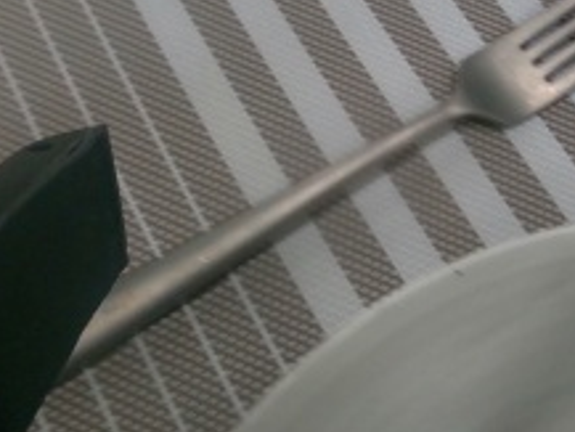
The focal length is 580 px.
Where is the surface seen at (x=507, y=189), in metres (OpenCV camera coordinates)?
(0.055, -0.007, 0.139)

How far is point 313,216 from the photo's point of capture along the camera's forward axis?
139 millimetres

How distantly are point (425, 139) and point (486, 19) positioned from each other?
4.1 centimetres

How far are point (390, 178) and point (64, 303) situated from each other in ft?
0.28

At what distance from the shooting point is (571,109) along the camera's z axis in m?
0.14

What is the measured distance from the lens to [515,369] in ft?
0.34

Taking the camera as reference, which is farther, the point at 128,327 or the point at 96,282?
the point at 128,327

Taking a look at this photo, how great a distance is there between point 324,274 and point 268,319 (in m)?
0.02

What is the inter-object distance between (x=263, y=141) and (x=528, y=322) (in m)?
0.08

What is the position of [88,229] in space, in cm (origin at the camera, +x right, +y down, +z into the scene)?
(-2.7, 0.2, 8.4)

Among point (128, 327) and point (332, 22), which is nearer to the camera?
point (128, 327)

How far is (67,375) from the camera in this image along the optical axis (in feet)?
0.43

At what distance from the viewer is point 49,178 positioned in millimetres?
75

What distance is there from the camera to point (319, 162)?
14.3cm

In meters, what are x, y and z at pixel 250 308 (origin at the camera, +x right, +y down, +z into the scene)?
(-0.008, 0.021, 0.133)

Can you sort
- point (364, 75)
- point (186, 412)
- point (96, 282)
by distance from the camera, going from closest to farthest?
point (96, 282) → point (186, 412) → point (364, 75)

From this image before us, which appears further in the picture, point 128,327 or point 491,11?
point 491,11

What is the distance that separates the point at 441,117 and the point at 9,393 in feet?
0.37

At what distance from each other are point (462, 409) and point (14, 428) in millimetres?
72

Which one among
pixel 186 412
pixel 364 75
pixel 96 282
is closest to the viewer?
pixel 96 282

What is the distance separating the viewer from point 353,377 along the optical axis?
0.10 metres

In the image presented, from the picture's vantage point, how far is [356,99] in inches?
5.81

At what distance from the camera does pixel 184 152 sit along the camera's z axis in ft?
0.47
